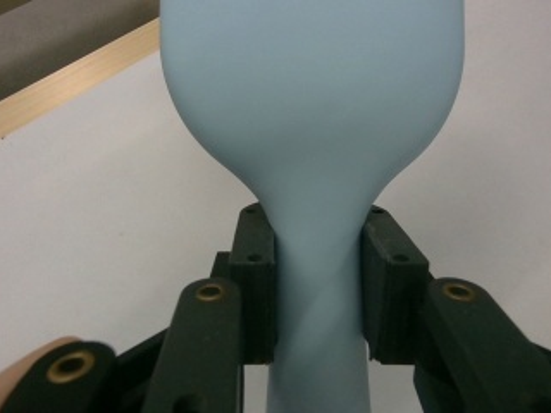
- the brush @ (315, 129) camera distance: 71 millimeters
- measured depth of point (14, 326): 216 millimeters
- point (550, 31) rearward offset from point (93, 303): 66 millimeters
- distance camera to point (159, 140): 283 millimeters
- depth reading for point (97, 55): 416 millimeters
